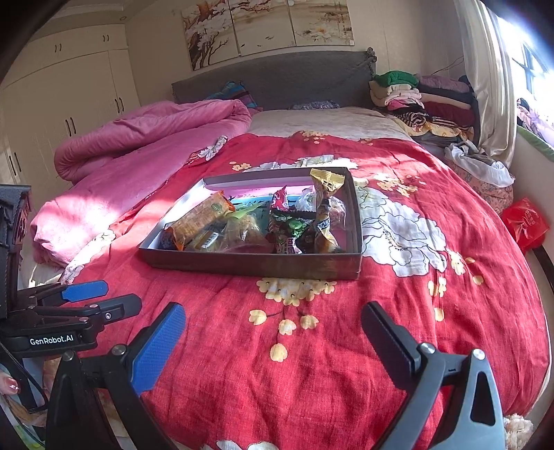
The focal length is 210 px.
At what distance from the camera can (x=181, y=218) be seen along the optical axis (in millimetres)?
274

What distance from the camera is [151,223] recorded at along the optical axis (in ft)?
1.240

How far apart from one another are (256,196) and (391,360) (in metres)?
0.346

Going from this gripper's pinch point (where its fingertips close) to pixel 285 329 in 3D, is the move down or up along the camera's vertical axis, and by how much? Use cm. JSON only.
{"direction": "down", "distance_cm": 4.5}

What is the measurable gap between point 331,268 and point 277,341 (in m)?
0.090

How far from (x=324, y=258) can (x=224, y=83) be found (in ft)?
7.480

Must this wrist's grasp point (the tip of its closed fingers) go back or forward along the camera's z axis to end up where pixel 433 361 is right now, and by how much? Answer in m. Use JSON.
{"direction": "back", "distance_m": 0.077}

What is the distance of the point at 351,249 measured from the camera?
0.227 metres

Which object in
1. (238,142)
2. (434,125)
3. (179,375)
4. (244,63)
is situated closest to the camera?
(179,375)

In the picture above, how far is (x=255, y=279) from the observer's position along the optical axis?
0.240 m

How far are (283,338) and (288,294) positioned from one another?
5.1cm

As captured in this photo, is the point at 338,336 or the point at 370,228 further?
the point at 370,228

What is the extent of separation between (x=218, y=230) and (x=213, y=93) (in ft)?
7.279

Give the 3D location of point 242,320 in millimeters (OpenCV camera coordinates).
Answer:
(-32, 78, 200)

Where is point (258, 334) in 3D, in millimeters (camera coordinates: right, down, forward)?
(-16, 88, 187)

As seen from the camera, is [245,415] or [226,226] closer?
[245,415]

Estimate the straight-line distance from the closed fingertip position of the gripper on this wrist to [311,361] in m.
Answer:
0.076

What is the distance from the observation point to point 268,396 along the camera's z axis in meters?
0.138

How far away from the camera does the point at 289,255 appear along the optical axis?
0.688 feet

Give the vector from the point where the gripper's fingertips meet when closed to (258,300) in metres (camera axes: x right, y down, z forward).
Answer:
(-0.018, 0.024, 0.087)

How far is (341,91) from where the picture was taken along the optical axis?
60.10 inches

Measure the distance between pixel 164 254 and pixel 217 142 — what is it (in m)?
0.583

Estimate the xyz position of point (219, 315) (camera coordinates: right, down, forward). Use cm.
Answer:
(-5.8, 7.6, 20.6)

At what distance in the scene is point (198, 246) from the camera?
25.4cm

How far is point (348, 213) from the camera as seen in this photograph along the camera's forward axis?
0.279 meters

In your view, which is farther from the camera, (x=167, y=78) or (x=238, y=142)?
(x=167, y=78)

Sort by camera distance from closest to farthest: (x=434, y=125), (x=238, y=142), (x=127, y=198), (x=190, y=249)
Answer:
(x=190, y=249) → (x=127, y=198) → (x=238, y=142) → (x=434, y=125)
